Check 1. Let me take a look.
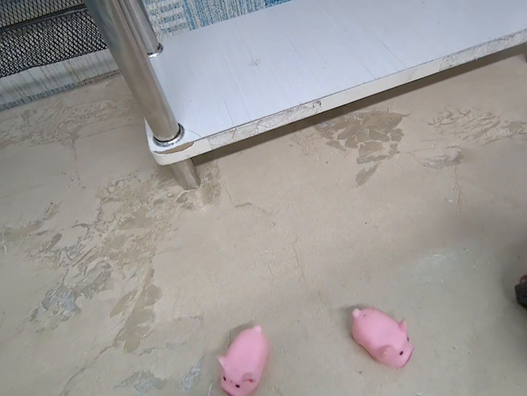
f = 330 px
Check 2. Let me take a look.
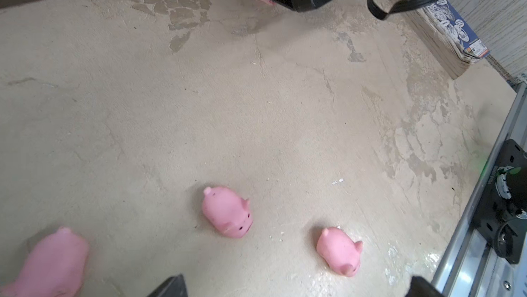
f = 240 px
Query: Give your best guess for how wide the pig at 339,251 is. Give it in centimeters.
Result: 4.4 centimeters
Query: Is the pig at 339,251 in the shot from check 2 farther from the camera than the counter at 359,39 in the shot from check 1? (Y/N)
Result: N
